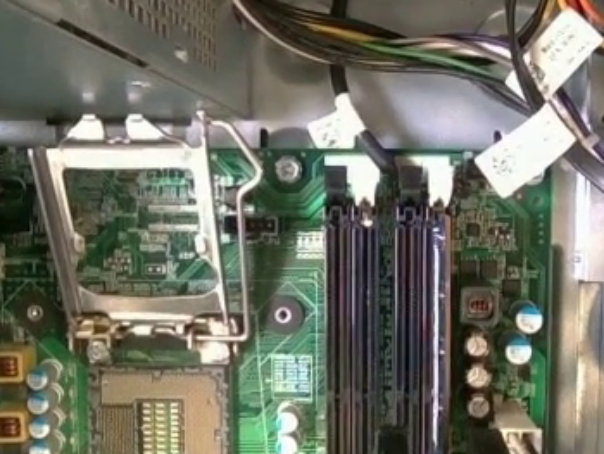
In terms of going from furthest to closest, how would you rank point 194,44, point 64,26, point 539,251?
1. point 539,251
2. point 194,44
3. point 64,26

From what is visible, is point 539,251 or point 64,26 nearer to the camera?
point 64,26

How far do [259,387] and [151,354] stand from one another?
0.111 ft

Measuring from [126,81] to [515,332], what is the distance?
127 millimetres

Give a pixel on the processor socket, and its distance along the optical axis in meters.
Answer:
(159, 422), 0.213 meters

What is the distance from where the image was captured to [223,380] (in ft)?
0.682

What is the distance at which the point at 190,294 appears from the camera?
0.209 metres

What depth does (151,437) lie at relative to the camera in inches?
8.43

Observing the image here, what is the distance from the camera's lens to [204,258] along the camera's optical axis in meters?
0.195

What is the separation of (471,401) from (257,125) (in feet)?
0.345

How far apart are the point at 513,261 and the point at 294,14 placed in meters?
0.095

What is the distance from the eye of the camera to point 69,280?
0.668ft

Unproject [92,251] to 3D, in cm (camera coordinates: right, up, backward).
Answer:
(-6.2, -0.7, -21.3)

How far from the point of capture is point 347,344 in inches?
7.85

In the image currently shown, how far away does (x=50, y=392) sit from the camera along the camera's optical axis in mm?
214

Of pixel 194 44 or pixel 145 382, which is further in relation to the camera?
pixel 145 382

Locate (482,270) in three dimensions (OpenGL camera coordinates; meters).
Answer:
(0.054, -0.013, -0.199)

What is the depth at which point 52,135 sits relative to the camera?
0.219 m
